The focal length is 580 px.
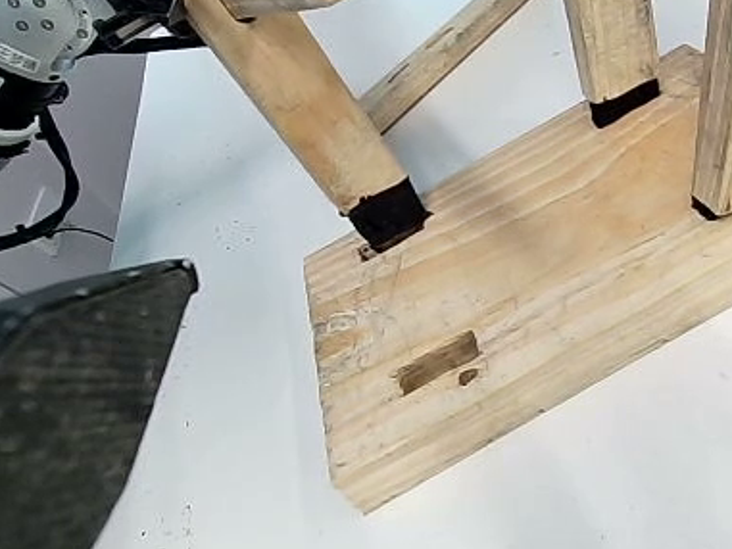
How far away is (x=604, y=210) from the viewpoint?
0.239 metres

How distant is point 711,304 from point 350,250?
0.175m

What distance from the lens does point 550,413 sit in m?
0.218

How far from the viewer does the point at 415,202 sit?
11.51 inches

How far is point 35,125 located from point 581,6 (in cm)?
30.6

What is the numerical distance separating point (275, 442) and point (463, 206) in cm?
14.3

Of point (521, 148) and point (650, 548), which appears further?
point (521, 148)

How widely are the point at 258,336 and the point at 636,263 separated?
0.701 ft

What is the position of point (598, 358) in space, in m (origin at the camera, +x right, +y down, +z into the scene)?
(0.087, 0.032, 0.210)

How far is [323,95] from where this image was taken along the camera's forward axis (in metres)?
0.261

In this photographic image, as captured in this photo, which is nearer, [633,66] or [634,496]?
[634,496]

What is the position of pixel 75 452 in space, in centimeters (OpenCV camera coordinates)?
(-3.3, 2.1, 7.6)

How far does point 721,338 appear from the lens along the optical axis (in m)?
0.199

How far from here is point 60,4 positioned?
0.318 metres

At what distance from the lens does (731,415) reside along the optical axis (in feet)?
0.596

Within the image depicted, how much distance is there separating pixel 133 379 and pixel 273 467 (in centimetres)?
20.1

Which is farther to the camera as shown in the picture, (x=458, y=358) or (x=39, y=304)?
(x=458, y=358)

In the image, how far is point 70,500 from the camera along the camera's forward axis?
0.244ft

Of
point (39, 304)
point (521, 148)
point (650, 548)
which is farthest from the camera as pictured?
point (521, 148)

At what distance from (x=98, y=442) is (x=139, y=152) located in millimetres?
627

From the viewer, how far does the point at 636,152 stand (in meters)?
0.252

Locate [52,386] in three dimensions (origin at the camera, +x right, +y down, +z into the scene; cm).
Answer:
(-3.4, 1.2, 7.2)

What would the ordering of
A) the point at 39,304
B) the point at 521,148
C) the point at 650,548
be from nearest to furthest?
the point at 39,304
the point at 650,548
the point at 521,148
